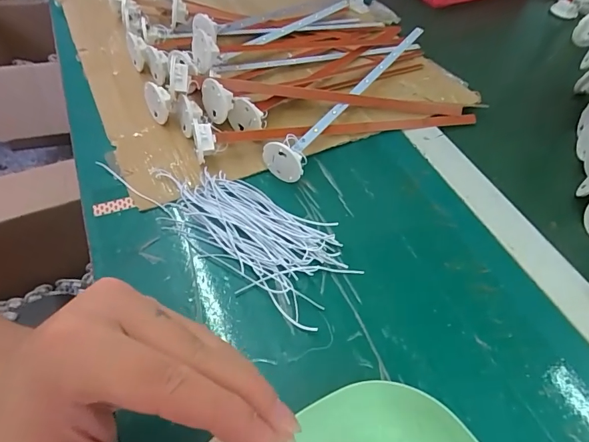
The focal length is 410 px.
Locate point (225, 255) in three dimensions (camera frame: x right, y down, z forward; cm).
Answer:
(-5.2, 2.6, 30.7)

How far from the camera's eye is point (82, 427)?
0.486 ft

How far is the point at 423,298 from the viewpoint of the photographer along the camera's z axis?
0.292 metres

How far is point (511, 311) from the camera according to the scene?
0.288 m

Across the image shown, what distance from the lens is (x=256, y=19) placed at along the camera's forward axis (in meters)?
0.496

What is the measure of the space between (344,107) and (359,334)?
227 millimetres

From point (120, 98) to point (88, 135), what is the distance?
0.063m

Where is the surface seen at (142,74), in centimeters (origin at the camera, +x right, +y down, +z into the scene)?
(-17.0, -16.4, 45.5)

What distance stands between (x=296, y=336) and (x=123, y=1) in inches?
17.83

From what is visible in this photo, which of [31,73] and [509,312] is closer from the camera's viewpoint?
[509,312]

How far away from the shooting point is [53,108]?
1298 mm

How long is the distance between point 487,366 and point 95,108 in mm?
419

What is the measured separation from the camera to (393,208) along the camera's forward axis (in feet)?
1.122

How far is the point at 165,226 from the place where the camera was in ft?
1.061

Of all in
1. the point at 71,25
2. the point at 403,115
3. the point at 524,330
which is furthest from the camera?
the point at 71,25

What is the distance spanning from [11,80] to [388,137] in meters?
1.357

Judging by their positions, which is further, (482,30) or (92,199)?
(482,30)

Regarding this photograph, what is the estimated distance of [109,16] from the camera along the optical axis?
514 millimetres

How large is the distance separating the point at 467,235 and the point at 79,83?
1.369 ft

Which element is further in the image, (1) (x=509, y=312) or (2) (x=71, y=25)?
(2) (x=71, y=25)

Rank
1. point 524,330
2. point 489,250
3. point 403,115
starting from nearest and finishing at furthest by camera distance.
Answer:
point 524,330 → point 489,250 → point 403,115

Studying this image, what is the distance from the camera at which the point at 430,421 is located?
0.226 meters

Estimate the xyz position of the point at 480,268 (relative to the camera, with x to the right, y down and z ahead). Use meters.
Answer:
(0.142, 0.036, 0.309)
